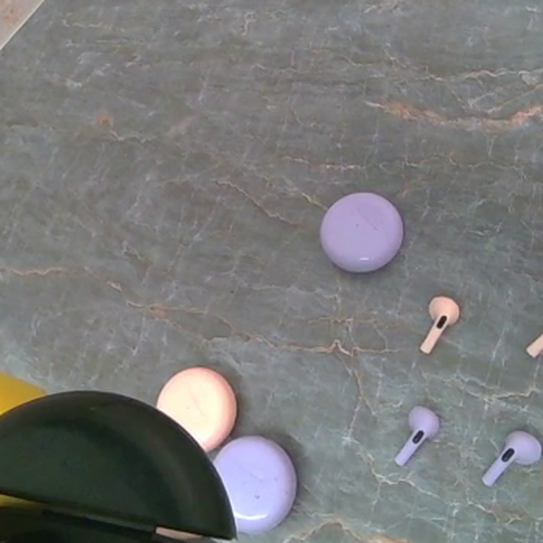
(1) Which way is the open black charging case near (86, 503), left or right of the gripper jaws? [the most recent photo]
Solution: left
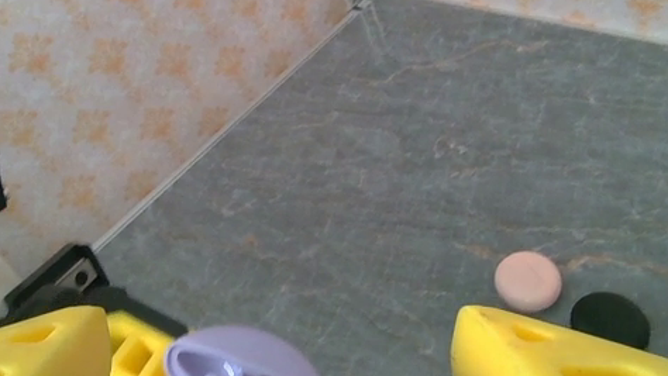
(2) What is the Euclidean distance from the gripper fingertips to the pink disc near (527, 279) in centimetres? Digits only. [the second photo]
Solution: 40.4
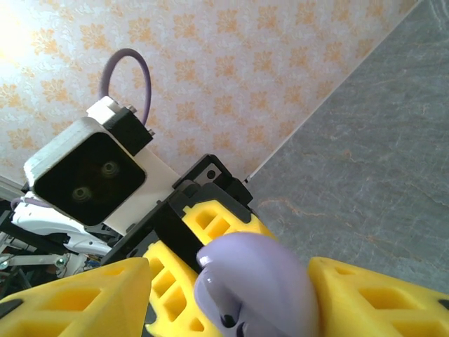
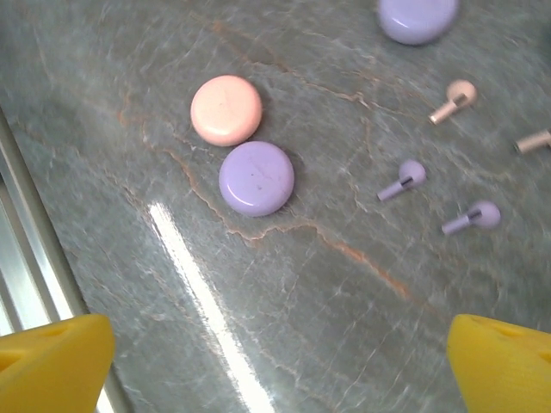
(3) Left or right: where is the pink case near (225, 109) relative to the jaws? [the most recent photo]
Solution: left
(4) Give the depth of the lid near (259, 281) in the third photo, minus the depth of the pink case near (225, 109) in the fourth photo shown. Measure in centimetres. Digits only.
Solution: -14.3
